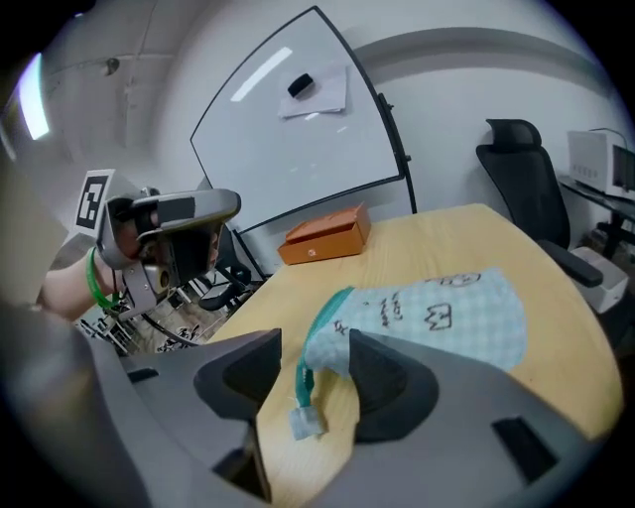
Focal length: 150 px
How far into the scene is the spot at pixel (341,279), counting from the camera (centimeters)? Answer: 28.2 cm
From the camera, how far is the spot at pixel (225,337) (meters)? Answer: 0.257 m
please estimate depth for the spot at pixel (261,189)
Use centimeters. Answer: 78.8 cm
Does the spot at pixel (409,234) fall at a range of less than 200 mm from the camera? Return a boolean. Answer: false
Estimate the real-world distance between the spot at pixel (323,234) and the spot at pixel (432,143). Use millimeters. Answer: 784 mm
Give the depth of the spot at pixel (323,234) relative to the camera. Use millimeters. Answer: 404 mm
